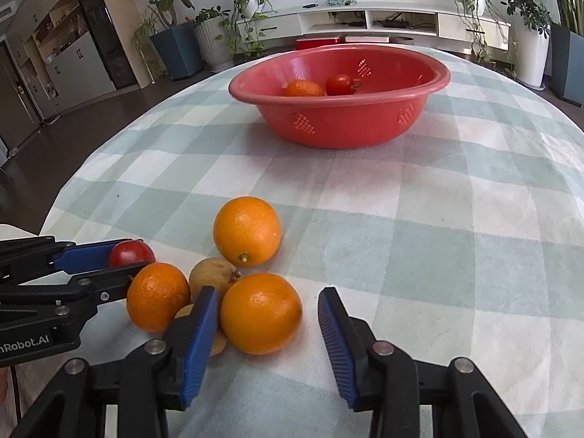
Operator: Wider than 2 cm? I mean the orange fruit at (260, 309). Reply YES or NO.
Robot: YES.
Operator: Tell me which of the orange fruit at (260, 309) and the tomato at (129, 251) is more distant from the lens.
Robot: The tomato.
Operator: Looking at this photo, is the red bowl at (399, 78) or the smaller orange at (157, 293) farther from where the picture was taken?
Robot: The red bowl.
